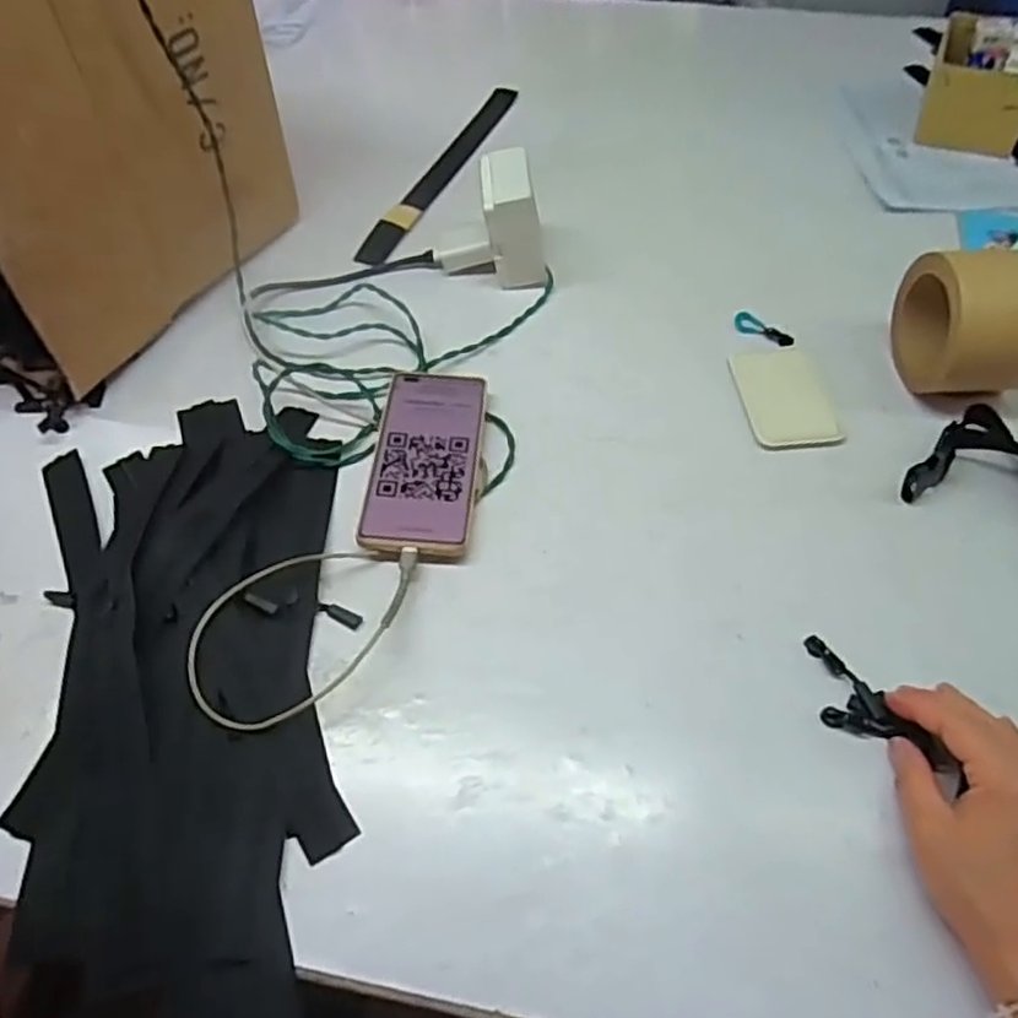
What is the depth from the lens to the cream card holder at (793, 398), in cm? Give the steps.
Edge pixels: (772, 349), (808, 447)
Actual size parallel to the image plane: about 8.3 cm
Size in pixels = sqrt((808 - 772)^2 + (447 - 349)^2) = 104 px
Focal length: about 800 px
Distance from the camera = focal length * actual size / size in pixels = 800 * 8.3 / 104 = 63.8 cm
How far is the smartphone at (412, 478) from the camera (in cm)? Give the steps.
Edge pixels: (459, 375), (422, 557)
Actual size parallel to the image plane: about 13.9 cm
Size in pixels = sqrt((459 - 422)^2 + (557 - 375)^2) = 186 px
Distance from the camera = focal length * actual size / size in pixels = 800 * 13.9 / 186 = 59.8 cm
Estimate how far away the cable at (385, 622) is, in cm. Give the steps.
Edge pixels: (193, 700), (416, 549)
Actual size parallel to the image plane: about 17.1 cm
Size in pixels = sqrt((416 - 193)^2 + (700 - 549)^2) = 269 px
Distance from the camera = focal length * actual size / size in pixels = 800 * 17.1 / 269 = 50.9 cm
